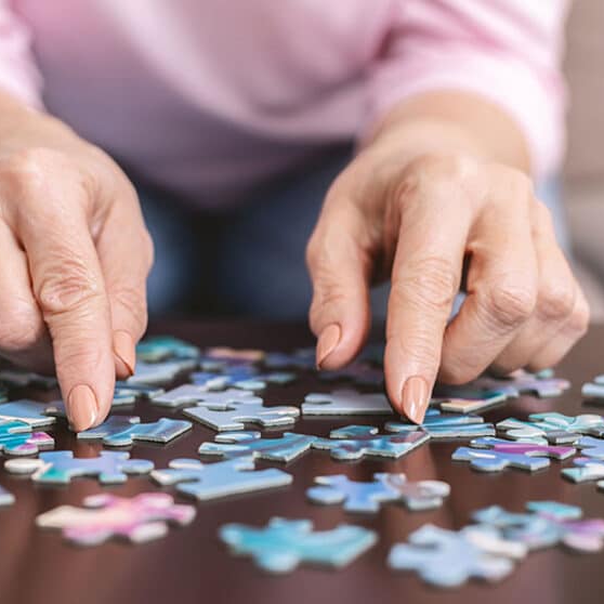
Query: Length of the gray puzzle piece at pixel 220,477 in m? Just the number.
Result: 0.028
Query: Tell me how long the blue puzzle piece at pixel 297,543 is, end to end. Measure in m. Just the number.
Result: 0.027
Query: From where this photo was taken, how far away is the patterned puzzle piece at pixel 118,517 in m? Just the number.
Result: 0.290
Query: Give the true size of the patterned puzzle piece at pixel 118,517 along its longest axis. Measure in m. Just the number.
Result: 0.030
